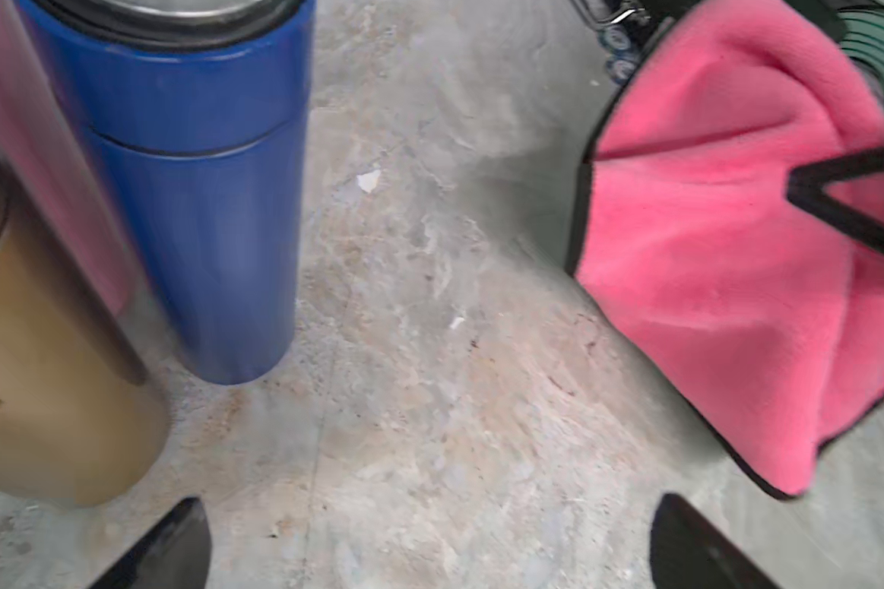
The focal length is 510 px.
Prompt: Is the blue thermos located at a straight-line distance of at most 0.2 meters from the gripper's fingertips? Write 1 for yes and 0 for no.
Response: 1

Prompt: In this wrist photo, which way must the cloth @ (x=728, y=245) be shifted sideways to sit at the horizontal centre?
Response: Left.

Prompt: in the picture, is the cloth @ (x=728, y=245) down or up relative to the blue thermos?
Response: Down.

